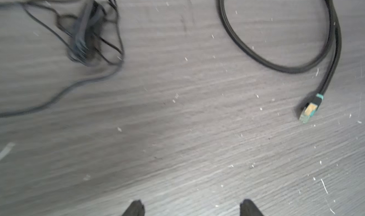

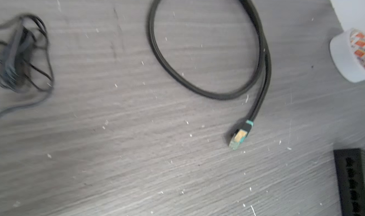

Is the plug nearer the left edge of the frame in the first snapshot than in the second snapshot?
no
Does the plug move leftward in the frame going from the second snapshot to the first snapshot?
no
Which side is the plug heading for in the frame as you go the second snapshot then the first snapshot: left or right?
right
